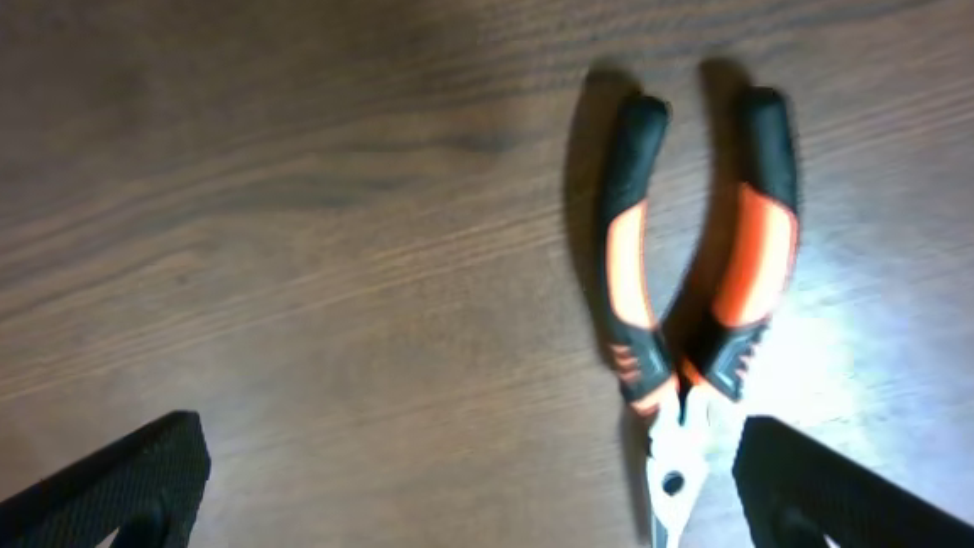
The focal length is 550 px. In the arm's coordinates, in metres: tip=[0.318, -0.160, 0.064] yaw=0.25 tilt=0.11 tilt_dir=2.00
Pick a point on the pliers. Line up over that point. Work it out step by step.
Pliers: pixel (755, 261)
Spot straight below the gripper: (476, 277)
Offset right in the picture ~ 0.075 m
Offset up in the picture ~ 0.012 m
Picture right, in the arm's axes = (cos(yaw), sin(yaw)) = (cos(0.25), sin(0.25)) = (0.969, 0.247)
Picture up, in the arm's axes = (-sin(yaw), cos(yaw)) = (-0.247, 0.969)
Move = offset right * picture right + offset up * picture up = 0.075 * (0.969, 0.247) + 0.012 * (-0.247, 0.969) = (0.070, 0.030) m
New position = tip + move = (0.318, -0.160) + (0.070, 0.030) = (0.388, -0.130) m
Length of the move = sqrt(0.070**2 + 0.030**2) = 0.076 m
Lined up already (within 0.02 m)? 0.076 >= 0.02, so no
